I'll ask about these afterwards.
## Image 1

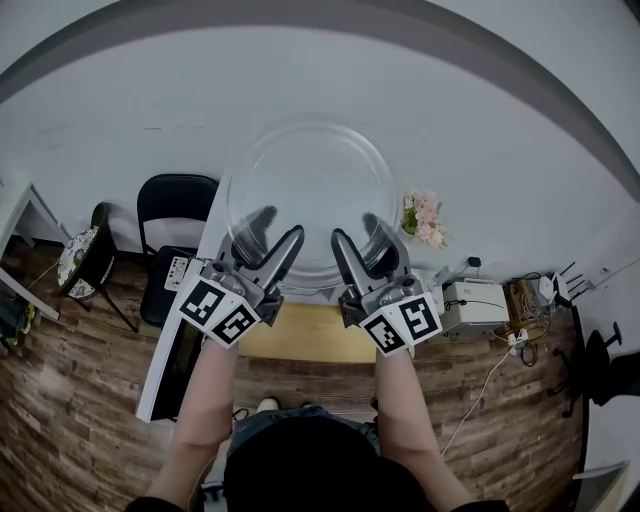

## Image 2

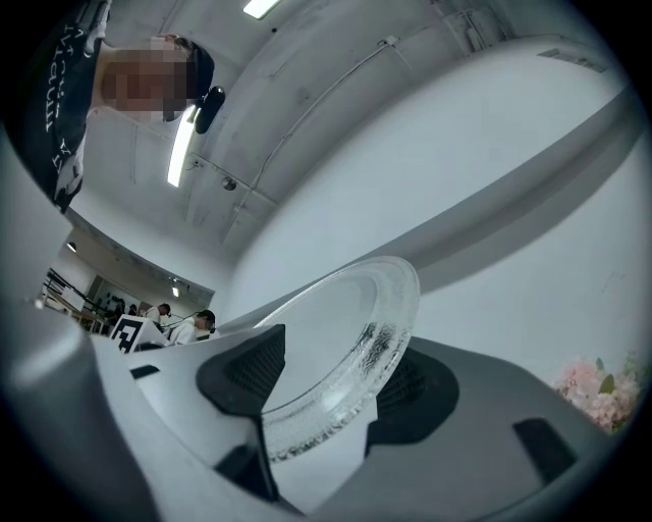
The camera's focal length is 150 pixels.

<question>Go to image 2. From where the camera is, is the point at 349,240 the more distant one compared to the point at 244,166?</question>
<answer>No.</answer>
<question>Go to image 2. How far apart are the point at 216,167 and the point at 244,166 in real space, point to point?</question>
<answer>0.46 metres.</answer>
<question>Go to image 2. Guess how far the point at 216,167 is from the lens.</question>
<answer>1.77 metres.</answer>
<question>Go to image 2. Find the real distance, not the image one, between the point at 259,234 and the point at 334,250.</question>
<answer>1.84 metres.</answer>
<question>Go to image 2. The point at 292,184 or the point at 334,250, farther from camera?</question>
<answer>The point at 292,184.</answer>
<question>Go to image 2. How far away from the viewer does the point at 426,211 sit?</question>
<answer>0.43 metres.</answer>
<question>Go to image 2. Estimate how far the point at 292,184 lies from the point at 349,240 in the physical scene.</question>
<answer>1.71 metres.</answer>
